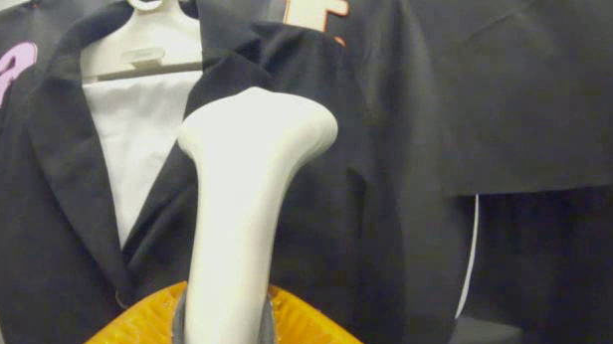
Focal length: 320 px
What's the z-distance of the point at <100, 25> from the camera in millimeters? -> 272
distance the point at <213, 85> and the point at <100, 25>
Report lengths in millimeters. -> 195
What distance is the point at <191, 302> from the camera at in millimeters? -> 105
Give me the range from the camera to the point at <195, 307>. Report lengths in millimeters. -> 103
What's the z-distance of the point at <104, 14> from the camera in millimeters? -> 275
How long would a straight line from the point at <195, 307> to the point at <66, 267> be in millimeters? -> 198
How far is the point at <29, 57> from me, looking through this camera in millimeters? -> 616
Distance from camera to the point at <66, 267>: does it exceed 400 millimetres? Return a boolean. -> False
